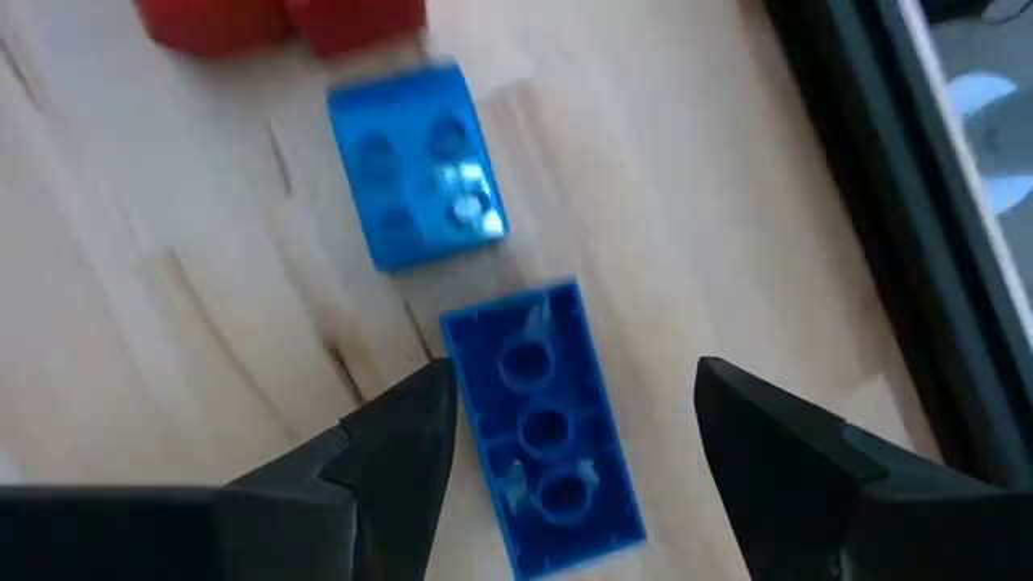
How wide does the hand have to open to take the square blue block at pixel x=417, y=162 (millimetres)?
Approx. 31 millimetres.
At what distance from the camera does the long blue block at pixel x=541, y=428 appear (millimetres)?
Approx. 115 millimetres.
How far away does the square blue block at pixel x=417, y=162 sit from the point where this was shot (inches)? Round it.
Approx. 5 inches.
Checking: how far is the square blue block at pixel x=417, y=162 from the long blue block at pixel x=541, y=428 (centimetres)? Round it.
Approx. 6 centimetres.
